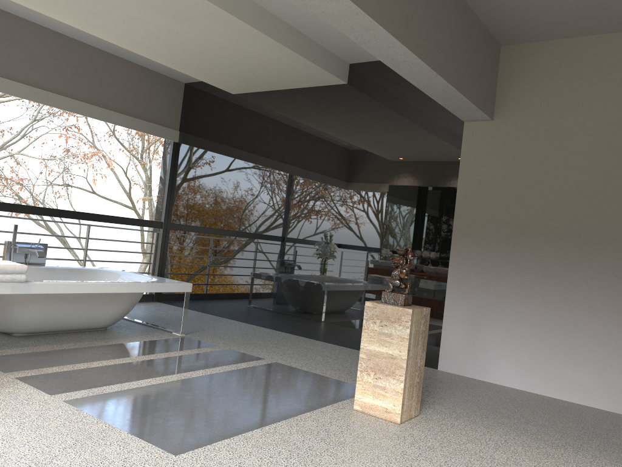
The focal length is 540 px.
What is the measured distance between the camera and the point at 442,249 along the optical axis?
16.5ft

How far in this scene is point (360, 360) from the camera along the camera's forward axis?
3435mm

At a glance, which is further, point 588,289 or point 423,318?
point 588,289

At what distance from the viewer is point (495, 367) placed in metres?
4.68

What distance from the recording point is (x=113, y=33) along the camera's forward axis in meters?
5.11

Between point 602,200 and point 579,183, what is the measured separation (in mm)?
226

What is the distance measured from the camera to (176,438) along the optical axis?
2.64 m

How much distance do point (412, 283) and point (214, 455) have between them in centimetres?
310

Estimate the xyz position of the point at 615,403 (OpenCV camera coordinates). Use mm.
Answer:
(2340, 1346, 4138)

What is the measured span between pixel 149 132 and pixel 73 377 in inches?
163

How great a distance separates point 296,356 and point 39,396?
232 cm

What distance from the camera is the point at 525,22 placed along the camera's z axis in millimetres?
4375

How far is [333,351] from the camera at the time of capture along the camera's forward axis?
17.2 ft

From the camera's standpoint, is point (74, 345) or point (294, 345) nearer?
point (74, 345)

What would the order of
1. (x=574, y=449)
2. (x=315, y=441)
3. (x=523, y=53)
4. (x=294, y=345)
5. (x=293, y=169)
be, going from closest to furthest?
(x=315, y=441) < (x=574, y=449) < (x=523, y=53) < (x=294, y=345) < (x=293, y=169)

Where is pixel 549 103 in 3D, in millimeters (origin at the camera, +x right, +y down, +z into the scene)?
(2042, -1065, 4613)

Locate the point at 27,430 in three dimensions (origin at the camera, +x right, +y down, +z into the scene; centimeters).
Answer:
(-133, 95, 253)

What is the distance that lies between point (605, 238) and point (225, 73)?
411 cm

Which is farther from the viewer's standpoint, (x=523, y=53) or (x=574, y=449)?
(x=523, y=53)

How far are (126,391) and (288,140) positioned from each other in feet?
12.0

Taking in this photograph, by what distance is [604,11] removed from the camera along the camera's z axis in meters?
4.05

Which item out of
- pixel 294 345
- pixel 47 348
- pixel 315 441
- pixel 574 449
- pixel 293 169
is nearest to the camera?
pixel 315 441

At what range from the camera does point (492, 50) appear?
15.5 ft
